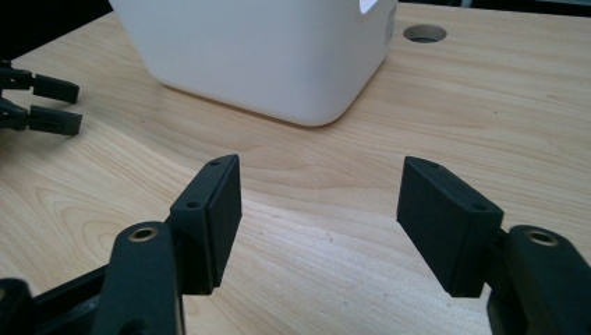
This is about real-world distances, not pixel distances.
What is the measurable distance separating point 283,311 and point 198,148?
16.4cm

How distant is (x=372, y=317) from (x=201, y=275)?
0.12m

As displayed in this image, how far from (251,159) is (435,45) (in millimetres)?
253

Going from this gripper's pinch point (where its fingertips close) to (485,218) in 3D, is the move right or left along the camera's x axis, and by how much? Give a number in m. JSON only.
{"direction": "right", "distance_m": 0.035}

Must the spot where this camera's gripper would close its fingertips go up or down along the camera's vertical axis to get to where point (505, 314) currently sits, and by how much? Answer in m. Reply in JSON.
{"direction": "down", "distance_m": 0.025}

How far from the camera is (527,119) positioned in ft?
0.81

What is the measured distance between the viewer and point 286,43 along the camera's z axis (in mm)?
206

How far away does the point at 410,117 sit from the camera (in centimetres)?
26.6

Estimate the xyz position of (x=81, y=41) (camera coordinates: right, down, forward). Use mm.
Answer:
(-343, -202, 483)

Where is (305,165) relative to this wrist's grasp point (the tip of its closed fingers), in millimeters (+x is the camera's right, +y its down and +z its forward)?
(0, -8, 131)

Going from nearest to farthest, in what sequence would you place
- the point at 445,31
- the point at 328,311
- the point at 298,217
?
the point at 328,311 → the point at 298,217 → the point at 445,31

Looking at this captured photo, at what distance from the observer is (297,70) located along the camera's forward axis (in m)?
0.22

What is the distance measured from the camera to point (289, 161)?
0.817 ft

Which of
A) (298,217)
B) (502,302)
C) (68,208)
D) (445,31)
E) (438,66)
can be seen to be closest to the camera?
(502,302)

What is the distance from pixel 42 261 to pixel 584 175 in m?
0.38

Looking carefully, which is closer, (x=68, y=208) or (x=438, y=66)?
(x=68, y=208)

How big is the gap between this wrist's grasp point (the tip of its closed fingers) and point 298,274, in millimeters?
94

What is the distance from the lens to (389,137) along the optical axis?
25.3 centimetres

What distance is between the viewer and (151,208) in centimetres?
23.4

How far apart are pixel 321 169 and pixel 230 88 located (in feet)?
0.37

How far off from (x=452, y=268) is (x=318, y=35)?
0.547 ft

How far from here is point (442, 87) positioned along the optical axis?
290mm

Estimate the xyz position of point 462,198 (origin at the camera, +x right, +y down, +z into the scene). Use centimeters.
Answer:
(4.1, 0.8, 7.4)

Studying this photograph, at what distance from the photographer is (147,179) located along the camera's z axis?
25.6cm

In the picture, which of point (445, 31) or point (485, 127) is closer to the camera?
point (485, 127)

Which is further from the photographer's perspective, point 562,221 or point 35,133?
point 35,133

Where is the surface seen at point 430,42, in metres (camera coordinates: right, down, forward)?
(0.157, -0.145, 0.351)
